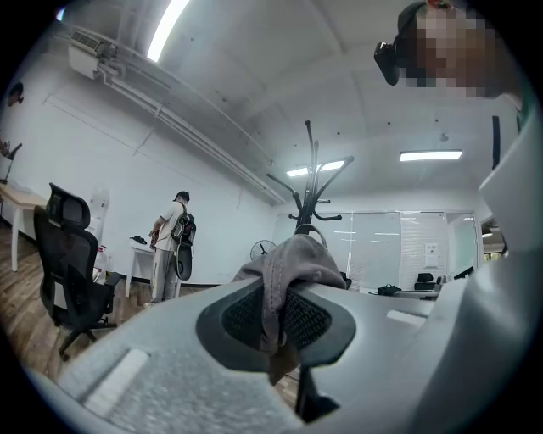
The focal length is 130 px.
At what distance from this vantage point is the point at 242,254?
3.312 meters

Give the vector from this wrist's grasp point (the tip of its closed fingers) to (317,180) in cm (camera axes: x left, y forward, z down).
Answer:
(-19.2, 42.0, -20.2)

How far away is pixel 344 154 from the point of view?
2.828m

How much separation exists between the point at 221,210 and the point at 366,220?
3.486 meters

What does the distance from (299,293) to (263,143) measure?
3774 mm

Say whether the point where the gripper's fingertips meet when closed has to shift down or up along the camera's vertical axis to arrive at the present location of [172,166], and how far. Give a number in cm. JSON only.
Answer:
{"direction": "up", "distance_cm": 100.6}

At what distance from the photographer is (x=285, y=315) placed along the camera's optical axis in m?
0.087

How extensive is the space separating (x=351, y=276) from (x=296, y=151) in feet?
11.268

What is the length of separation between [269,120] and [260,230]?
2977 millimetres

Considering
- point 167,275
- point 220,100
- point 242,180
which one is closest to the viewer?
point 167,275

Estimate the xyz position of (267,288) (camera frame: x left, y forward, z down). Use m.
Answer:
(0.003, 0.092, 0.058)

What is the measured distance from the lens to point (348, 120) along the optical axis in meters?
2.022

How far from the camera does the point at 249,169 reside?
9.692 feet

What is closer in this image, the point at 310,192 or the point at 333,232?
the point at 310,192

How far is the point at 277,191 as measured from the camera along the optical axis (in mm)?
4081

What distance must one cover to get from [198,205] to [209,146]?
123.7 cm

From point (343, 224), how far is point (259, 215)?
7.703 feet

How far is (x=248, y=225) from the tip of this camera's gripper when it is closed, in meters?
3.468

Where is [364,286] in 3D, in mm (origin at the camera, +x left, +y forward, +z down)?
(-1998, 2196, 1562)

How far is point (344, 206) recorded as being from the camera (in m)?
3.115

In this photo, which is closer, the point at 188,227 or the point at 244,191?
the point at 188,227

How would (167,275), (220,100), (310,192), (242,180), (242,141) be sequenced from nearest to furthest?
(310,192) → (167,275) → (220,100) → (242,141) → (242,180)

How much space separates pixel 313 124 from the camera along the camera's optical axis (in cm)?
237.8

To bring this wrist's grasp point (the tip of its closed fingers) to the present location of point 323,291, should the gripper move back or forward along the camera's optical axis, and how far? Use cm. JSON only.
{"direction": "back", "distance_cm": 3.5}

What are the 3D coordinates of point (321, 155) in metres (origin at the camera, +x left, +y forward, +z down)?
(-1.324, 3.140, -1.603)

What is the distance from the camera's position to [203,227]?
2559mm

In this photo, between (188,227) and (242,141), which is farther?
(242,141)
